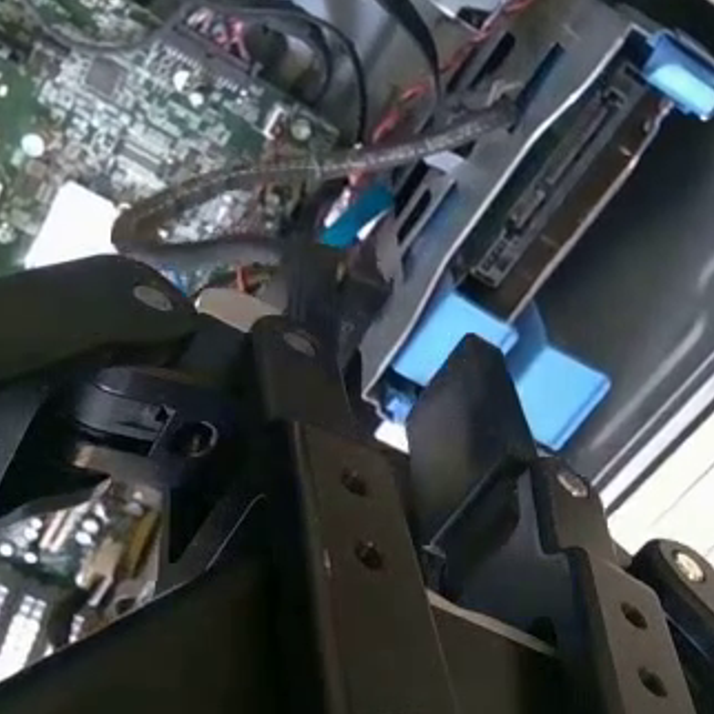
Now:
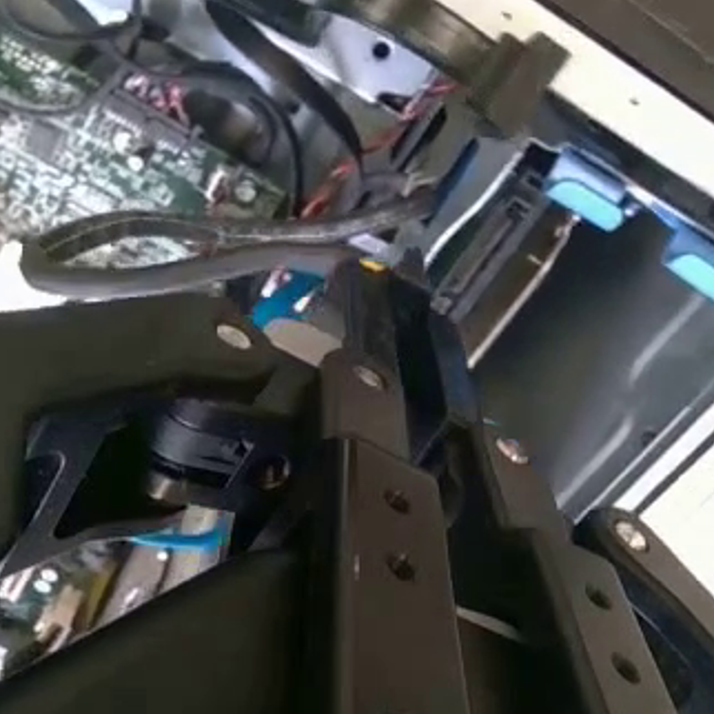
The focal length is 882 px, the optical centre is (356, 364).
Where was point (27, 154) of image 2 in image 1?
[86, 92]
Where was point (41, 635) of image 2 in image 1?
[83, 585]
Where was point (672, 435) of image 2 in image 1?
out of view
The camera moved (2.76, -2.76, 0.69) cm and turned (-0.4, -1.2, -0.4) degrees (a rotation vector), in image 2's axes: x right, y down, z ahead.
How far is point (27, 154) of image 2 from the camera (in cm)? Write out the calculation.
Match in image 1: (86, 92)
Lens distortion: small
Without the rotation = (86, 92) rotated by (0.4, 1.2, 0.4) degrees = (107, 85)
Parallax in x = 107 - 27 = 80 px
Pixels from centre = 107 - 356 = -249 px
Depth = (focal length × move right - pixels from centre × move ahead) / parallax = (882 × 2.76 - (-249) × 0.69) / 80 = (2434.32 - (-171.81)) / 80 = 2606.13 / 80 = 32.6 cm
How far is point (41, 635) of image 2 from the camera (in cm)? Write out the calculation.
Match in image 1: (83, 585)
Lens distortion: small
Without the rotation = (83, 585) rotated by (0.4, 1.2, 0.4) degrees = (102, 575)
Parallax in x = 102 - 41 = 61 px
Pixels from centre = 102 - 356 = -254 px
Depth = (focal length × move right - pixels from centre × move ahead) / parallax = (882 × 2.76 - (-254) × 0.69) / 61 = (2434.32 - (-175.26)) / 61 = 2609.58 / 61 = 42.8 cm
